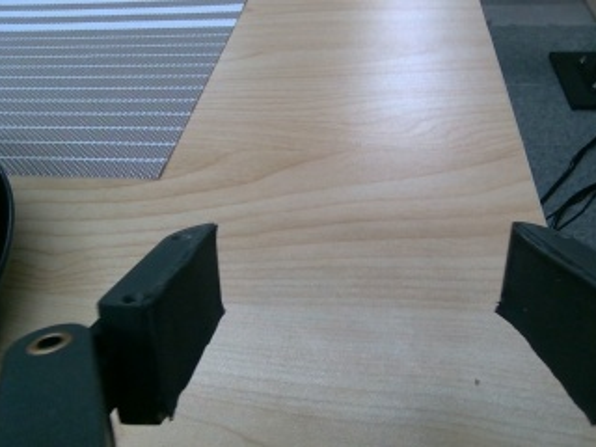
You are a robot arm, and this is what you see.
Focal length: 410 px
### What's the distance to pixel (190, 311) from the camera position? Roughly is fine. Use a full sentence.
As far as I can tell, pixel (190, 311) is 0.08 m from the camera.

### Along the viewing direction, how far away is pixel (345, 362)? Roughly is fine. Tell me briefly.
The distance between the lens and pixel (345, 362) is 0.14 m.

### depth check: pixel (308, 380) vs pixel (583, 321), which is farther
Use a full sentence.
Of pixel (308, 380) and pixel (583, 321), the camera is farther from pixel (308, 380).

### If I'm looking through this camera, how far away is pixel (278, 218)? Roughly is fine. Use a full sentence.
From the viewpoint of this photo, pixel (278, 218) is 0.18 m away.

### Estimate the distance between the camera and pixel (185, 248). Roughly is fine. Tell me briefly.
From the lens, pixel (185, 248) is about 0.09 m away.

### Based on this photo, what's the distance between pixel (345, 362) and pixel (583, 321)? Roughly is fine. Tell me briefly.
Pixel (345, 362) and pixel (583, 321) sit about 0.09 m from each other.

